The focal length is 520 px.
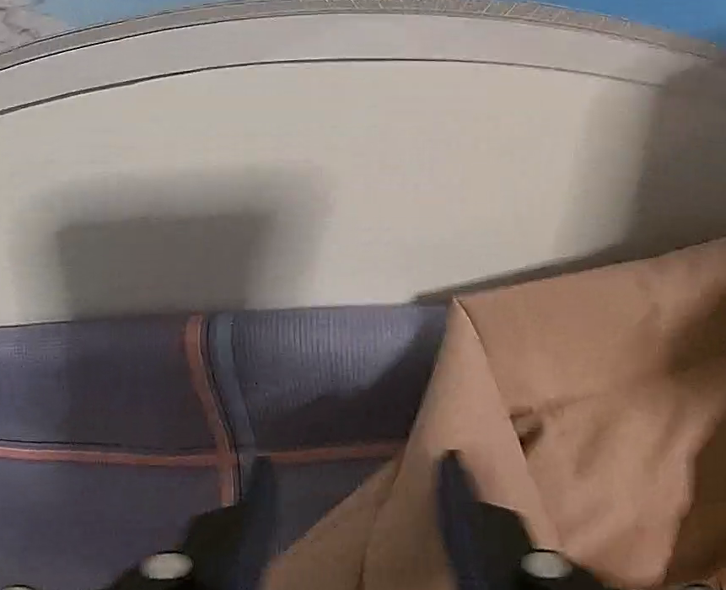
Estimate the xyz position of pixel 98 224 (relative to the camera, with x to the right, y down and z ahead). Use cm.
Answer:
(-9.3, -2.6, 16.7)

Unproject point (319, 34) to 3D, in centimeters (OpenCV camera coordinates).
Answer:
(-1.1, -6.9, 12.6)

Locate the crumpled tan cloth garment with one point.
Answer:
(648,434)

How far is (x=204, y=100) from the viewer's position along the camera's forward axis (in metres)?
0.14

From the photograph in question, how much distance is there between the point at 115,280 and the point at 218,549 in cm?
13.6

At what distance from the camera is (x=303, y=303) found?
0.649 feet

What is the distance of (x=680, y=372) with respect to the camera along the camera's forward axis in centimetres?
17.2

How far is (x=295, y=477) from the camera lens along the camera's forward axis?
19.9 cm

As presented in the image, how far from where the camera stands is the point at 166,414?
0.20 m

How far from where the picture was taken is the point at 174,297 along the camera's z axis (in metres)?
0.19

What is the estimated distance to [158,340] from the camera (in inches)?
7.55

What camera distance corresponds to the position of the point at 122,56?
0.13 m

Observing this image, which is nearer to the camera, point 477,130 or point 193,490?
point 477,130

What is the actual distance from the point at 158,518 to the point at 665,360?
0.674ft

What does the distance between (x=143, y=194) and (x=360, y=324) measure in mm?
90

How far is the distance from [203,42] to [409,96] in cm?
5.9

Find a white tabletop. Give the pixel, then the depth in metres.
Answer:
(352,164), 0.158 metres

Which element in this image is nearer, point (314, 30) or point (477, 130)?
point (314, 30)

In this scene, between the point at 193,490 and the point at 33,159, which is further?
the point at 193,490
